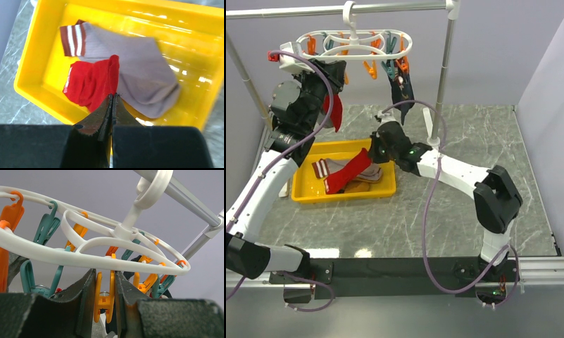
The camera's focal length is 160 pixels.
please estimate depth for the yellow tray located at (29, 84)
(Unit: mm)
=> 376 millimeters
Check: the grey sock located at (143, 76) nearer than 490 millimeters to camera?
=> yes
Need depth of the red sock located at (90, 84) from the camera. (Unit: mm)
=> 296 millimeters
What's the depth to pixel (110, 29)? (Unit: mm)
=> 319 millimeters
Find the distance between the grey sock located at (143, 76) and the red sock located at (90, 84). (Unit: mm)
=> 100 millimeters
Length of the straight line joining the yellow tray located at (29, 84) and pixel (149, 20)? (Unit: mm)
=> 305 millimeters
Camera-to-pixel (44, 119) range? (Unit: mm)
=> 402 millimeters
